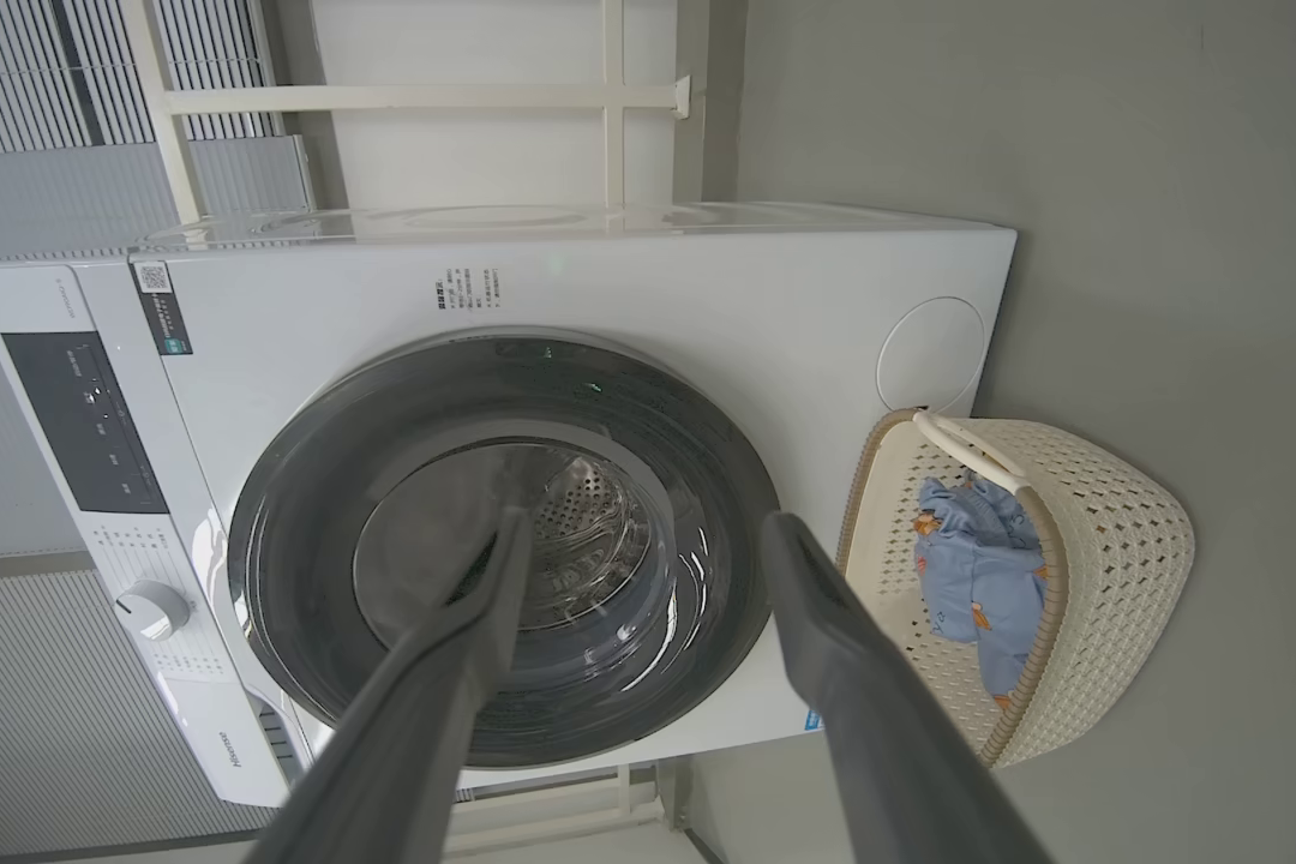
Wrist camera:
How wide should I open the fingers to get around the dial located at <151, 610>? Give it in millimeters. 51 millimeters
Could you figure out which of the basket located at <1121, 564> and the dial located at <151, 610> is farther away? the dial
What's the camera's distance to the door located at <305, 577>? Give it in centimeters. 46.8 centimeters
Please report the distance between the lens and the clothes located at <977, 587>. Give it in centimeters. 42.2 centimeters
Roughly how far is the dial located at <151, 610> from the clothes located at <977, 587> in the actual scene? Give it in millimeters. 649 millimeters
